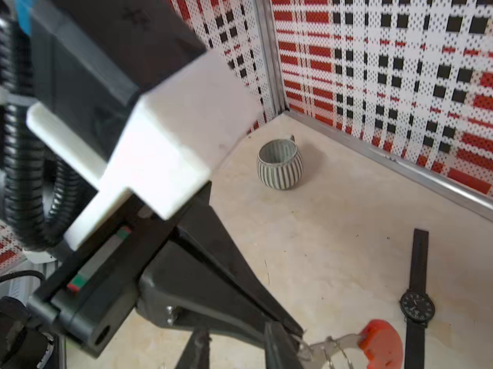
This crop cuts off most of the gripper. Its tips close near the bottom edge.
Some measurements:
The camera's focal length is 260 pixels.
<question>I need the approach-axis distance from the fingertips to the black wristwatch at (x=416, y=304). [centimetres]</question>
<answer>about 20.5 cm</answer>
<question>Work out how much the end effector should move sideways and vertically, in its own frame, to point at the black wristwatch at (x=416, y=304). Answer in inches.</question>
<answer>right: 10.0 in and down: 7.8 in</answer>
